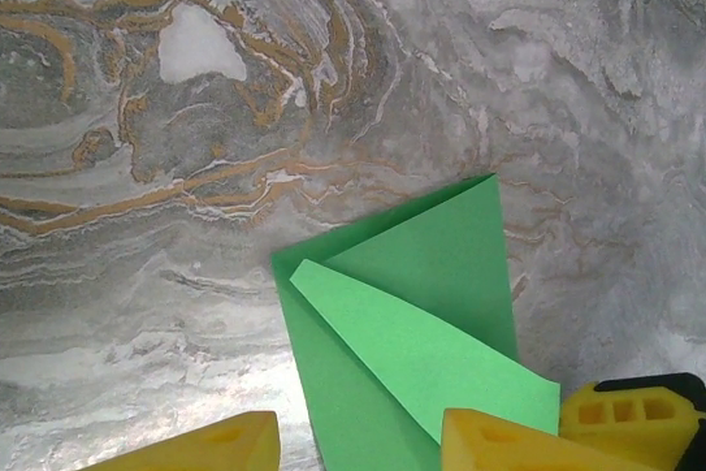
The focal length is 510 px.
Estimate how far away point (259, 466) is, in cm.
7.8
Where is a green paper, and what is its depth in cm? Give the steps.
Position in the image: (432, 366)
Edges: (398, 401), (443, 320)
Size in pixels = sqrt((443 - 398)^2 + (401 - 320)^2) = 93 px
Physical size: about 3.0 cm
Distance from the camera = focal length * physical size / size in pixels = 510 * 3.0 / 93 = 16.5 cm
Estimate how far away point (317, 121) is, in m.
0.142
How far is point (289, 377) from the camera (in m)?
0.146
